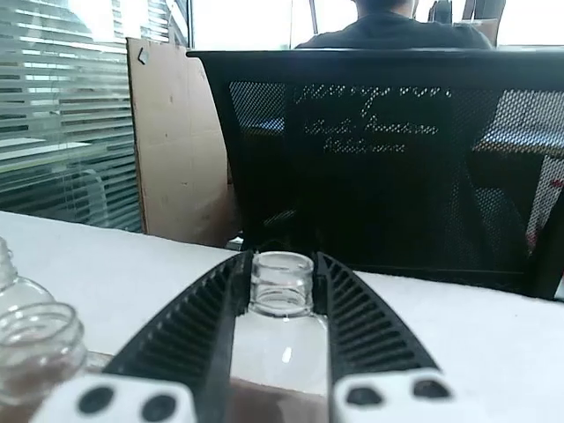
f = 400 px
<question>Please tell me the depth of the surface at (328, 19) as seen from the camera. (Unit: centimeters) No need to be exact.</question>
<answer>212 cm</answer>
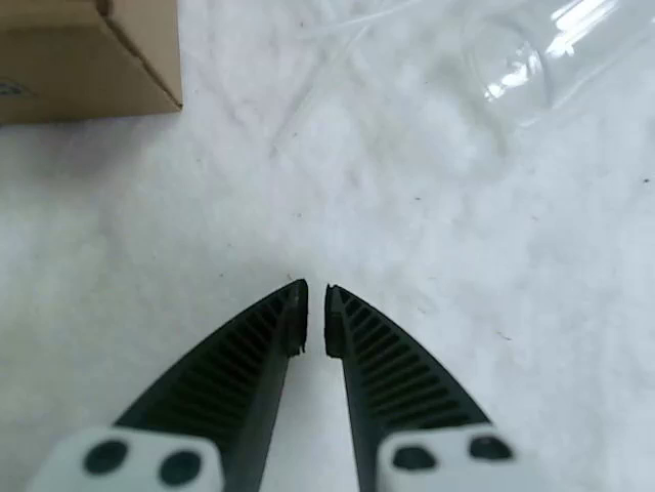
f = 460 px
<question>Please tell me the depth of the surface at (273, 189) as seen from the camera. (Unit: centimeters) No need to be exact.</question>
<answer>17 cm</answer>
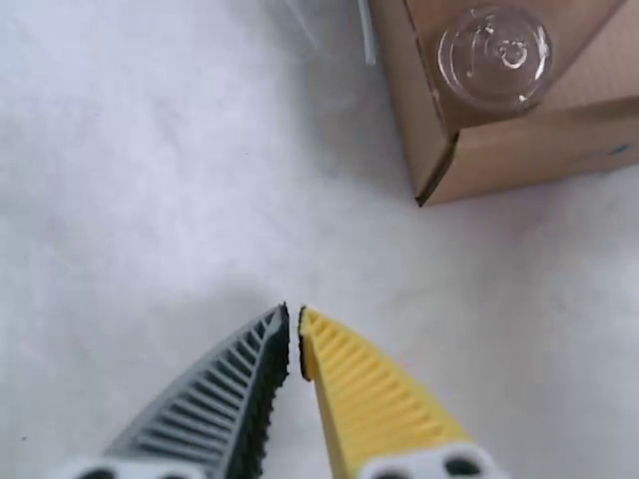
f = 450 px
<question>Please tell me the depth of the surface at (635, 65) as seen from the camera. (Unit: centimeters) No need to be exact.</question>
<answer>15 cm</answer>
